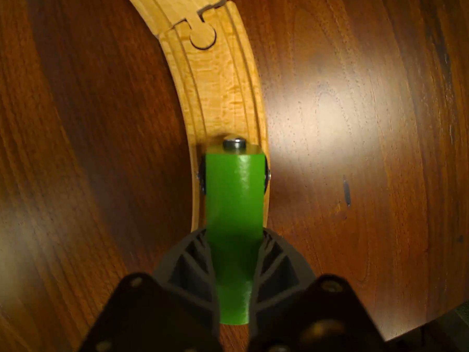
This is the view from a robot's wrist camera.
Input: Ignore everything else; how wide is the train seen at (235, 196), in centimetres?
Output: A grasp on the train seen at (235, 196) requires a jaw opening of about 2.3 centimetres.
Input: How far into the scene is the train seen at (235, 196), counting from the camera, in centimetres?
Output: The distance between the lens and the train seen at (235, 196) is 9.6 centimetres.
